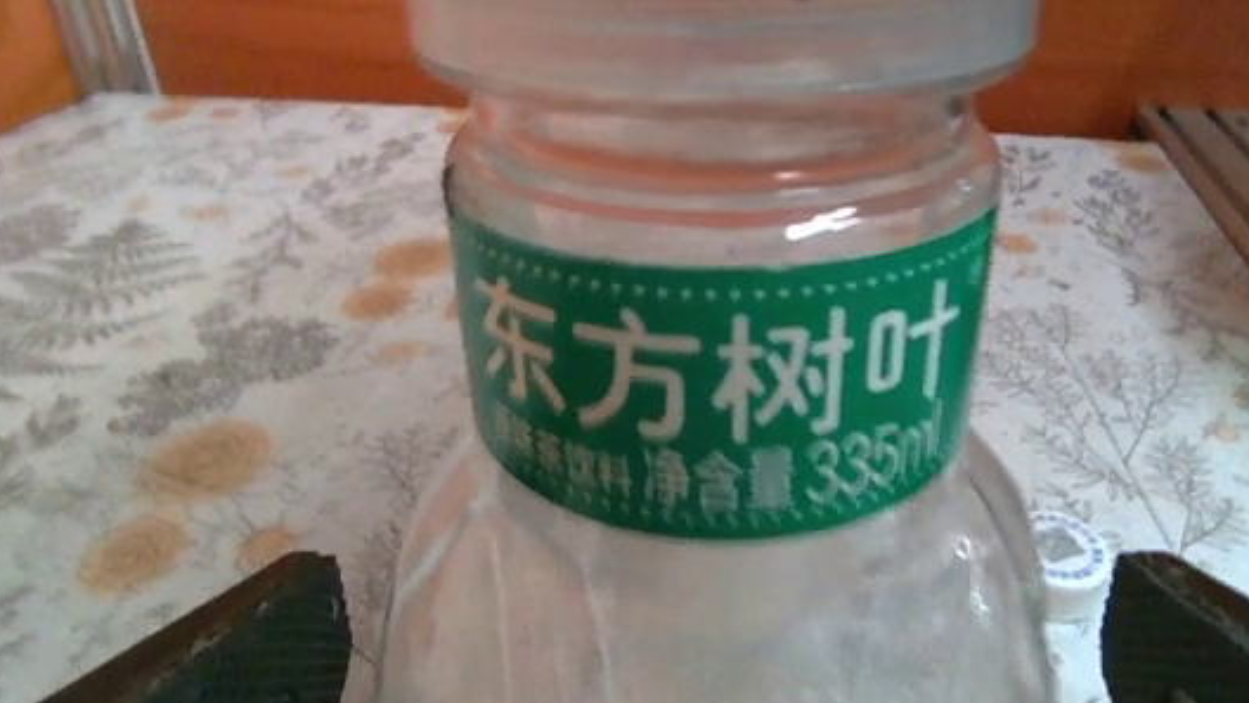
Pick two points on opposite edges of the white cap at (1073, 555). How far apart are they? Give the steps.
True size ~ 2.8 cm
Edge pixels: (1066, 514), (1085, 619)
Size in the image = sqrt((1085 - 1066)**2 + (619 - 514)**2) = 107 px
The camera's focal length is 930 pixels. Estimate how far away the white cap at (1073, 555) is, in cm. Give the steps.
Distance = focal length * true size / size in the image = 930 * 2.8 / 107 = 24.3 cm
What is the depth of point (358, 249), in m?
0.432
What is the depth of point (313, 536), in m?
0.271
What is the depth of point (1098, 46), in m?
0.581
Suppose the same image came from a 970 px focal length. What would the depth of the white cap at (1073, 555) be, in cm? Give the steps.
Distance = focal length * true size / size in the image = 970 * 2.8 / 107 = 25.4 cm
